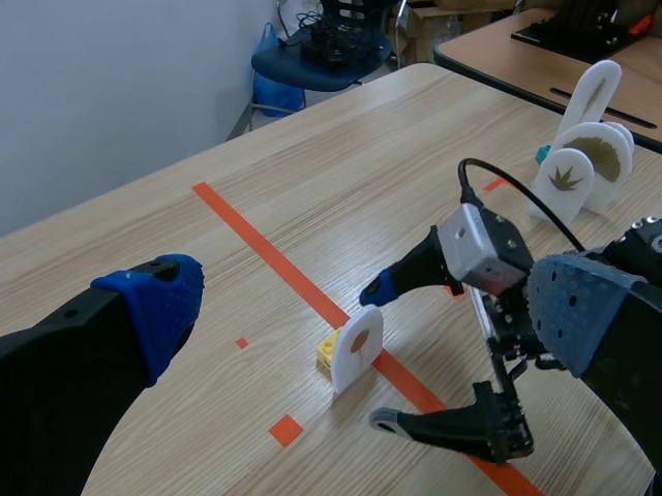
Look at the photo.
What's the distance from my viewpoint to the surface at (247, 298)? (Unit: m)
0.40 m

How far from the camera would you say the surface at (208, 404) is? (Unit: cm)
33 cm

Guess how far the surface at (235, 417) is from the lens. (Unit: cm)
32 cm

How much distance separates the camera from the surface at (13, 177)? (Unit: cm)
79 cm

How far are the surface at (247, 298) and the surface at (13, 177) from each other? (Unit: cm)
69 cm

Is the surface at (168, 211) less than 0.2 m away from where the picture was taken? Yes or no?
No

